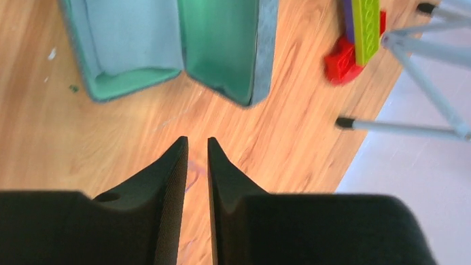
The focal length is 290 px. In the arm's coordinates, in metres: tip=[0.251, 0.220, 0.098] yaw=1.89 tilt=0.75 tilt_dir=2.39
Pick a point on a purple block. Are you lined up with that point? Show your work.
Purple block: pixel (347, 4)
Going straight down, the gripper lands at: (136, 94)
Offset right in the picture ~ 0.240 m
Offset up in the picture ~ 0.029 m
Picture right, in the arm's axes = (cos(yaw), sin(yaw)) = (cos(1.89), sin(1.89)) = (-0.314, 0.949)
Picture up, in the arm's axes = (-sin(yaw), cos(yaw)) = (-0.949, -0.314)
Move = offset right * picture right + offset up * picture up = 0.240 * (-0.314, 0.949) + 0.029 * (-0.949, -0.314) = (-0.103, 0.219) m
Target = tip + move = (0.251, 0.220) + (-0.103, 0.219) = (0.148, 0.439) m
Distance to move = sqrt((-0.103)**2 + 0.219**2) = 0.242 m
Lined up (within 0.02 m)? 0.242 >= 0.02, so no
